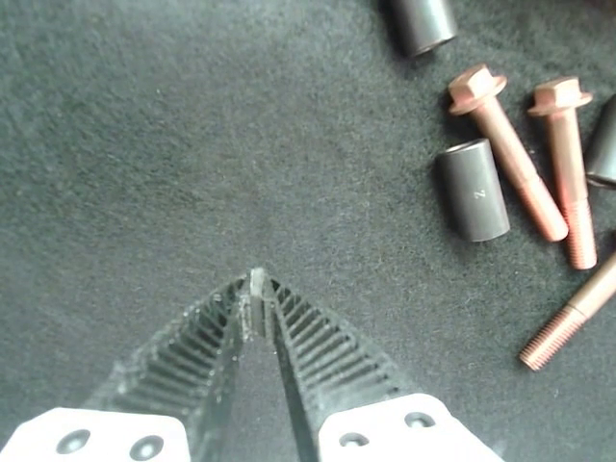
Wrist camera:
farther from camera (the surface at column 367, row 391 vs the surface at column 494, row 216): the surface at column 494, row 216
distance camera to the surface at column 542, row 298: 6.7 inches
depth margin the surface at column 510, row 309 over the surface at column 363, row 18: 0.9 inches
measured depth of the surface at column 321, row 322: 4.1 inches
